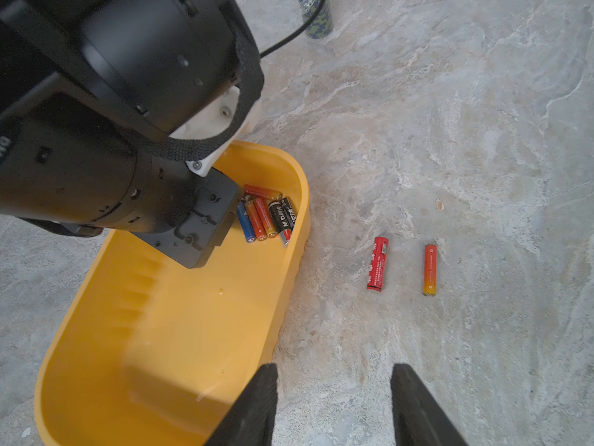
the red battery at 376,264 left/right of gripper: right
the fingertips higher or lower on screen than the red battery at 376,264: lower
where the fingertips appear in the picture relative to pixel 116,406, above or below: above
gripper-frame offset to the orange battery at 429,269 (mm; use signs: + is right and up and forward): (+86, -54, +137)
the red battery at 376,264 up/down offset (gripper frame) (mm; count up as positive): -53
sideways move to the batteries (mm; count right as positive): -73
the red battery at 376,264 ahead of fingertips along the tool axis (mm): 143
